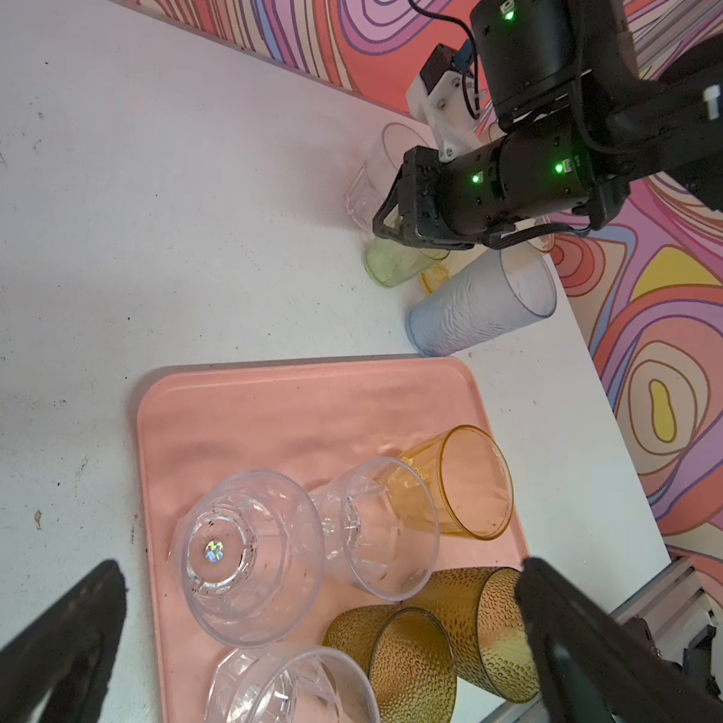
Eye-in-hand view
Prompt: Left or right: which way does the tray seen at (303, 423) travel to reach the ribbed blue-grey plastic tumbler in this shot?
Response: Right.

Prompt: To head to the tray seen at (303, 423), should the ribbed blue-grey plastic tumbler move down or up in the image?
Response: Down.

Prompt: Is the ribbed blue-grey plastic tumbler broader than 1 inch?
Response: Yes.

